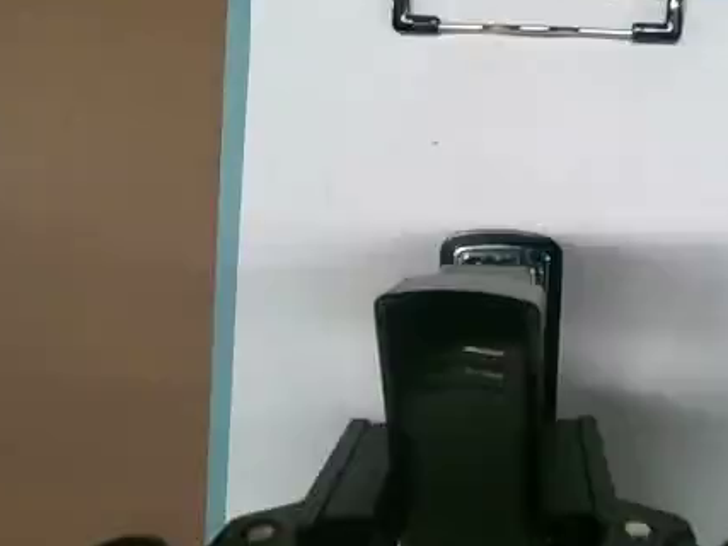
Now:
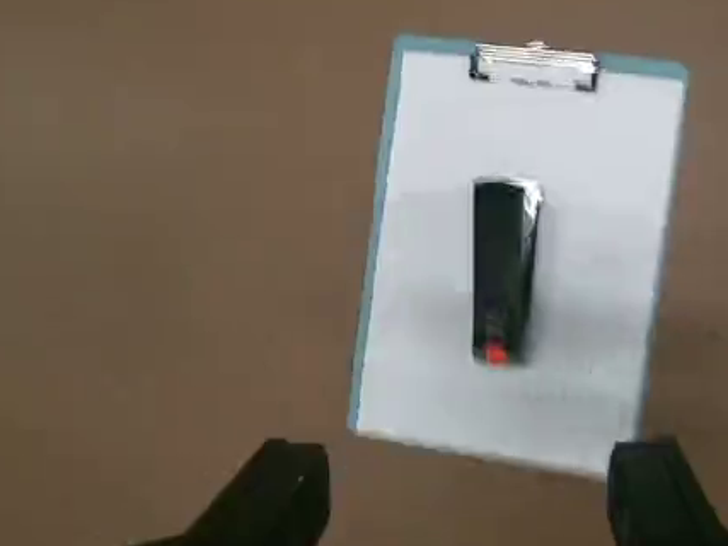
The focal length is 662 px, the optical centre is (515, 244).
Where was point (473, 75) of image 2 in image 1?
[402, 25]
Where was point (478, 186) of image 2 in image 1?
[406, 309]
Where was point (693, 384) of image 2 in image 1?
out of view
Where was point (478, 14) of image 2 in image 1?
out of view
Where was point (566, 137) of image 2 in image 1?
[616, 147]
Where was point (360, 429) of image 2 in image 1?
out of view
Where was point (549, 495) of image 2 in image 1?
out of view
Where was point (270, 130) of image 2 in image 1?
out of view
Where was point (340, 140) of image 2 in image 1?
[138, 181]
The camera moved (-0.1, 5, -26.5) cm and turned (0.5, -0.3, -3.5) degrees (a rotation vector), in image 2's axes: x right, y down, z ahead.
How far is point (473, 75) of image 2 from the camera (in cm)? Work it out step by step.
In image 1: (402, 25)
Lens distortion: small
With the camera's turn undone = (402, 25) rotated by (-0.5, 0.3, 3.5) degrees = (419, 25)
Shift in x = 419 - 473 = -54 px
Pixels from centre = 419 - 515 = -96 px
Depth = (focal length × move right - pixels from centre × move ahead) / shift = (662 × (-0.1) - (-96) × (-26.5)) / (-54) = (-66.2 - 2544) / (-54) = -2610.2 / (-54) = 48.3 cm
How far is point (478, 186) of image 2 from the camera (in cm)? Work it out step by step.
In image 1: (406, 309)
Lens distortion: small
With the camera's turn undone = (406, 309) rotated by (-0.5, 0.3, 3.5) degrees = (406, 308)
Shift in y = 308 - 186 = 122 px
Pixels from centre = 308 - 244 = 64 px
Depth = (focal length × move down - pixels from centre × move ahead) / shift = (662 × 5 - 64 × (-26.5)) / 122 = (3310 - (-1696)) / 122 = 5006 / 122 = 41.0 cm
